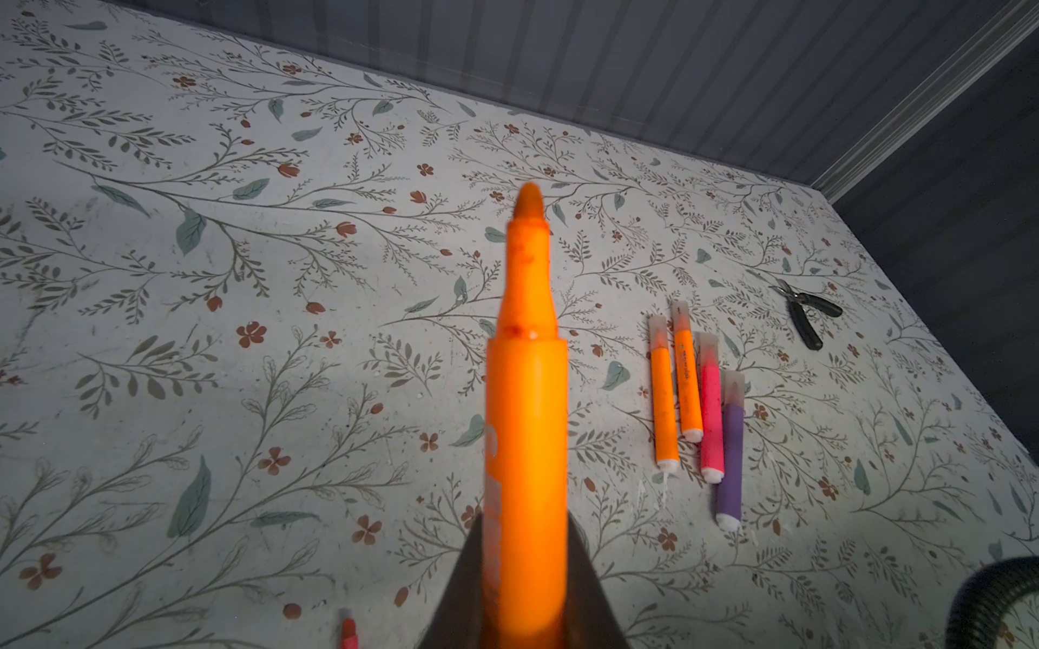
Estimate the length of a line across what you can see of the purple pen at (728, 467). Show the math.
Actual size ≈ 13.2 cm
Opposite edges: (727, 531), (732, 371)
Size in pixels = √((732 − 727)² + (531 − 371)²) = 160 px
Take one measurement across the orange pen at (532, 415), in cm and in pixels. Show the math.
Actual size ≈ 1.4 cm
Opposite edges: (486, 415), (566, 416)
Size in pixels = √((566 − 486)² + (416 − 415)²) = 80 px
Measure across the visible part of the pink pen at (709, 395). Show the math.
Actual size ≈ 13.3 cm
Opposite edges: (707, 333), (713, 483)
Size in pixels = √((713 − 707)² + (483 − 333)²) = 150 px
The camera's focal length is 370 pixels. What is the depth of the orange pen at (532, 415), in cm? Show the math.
Depth = focal length × actual size / size in pixels = 370 × 1.4 / 80 = 6.5 cm
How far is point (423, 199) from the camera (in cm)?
34.0
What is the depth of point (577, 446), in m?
0.26
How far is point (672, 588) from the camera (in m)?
0.23
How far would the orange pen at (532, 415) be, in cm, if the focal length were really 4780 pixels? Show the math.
Depth = focal length × actual size / size in pixels = 4780 × 1.4 / 80 = 83.7 cm
